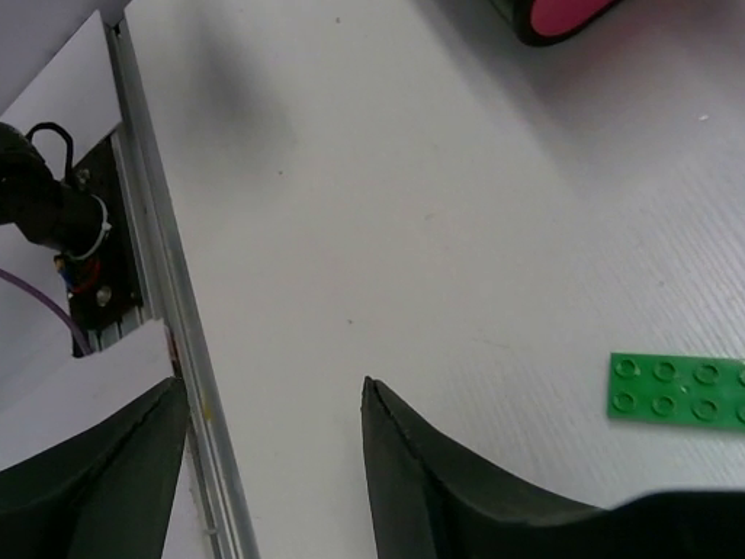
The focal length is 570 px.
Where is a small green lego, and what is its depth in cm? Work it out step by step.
Location: (680, 391)
Opposite edges: (684, 424), (688, 358)
Size in the image = sqrt((688 - 684)^2 + (424 - 358)^2) = 66 px
Real size: about 3.1 cm
Distance = focal length * real size / size in the image = 570 * 3.1 / 66 = 26.8 cm
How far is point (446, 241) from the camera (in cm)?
36.2
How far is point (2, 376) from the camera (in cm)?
63.1
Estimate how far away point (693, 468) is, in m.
0.27
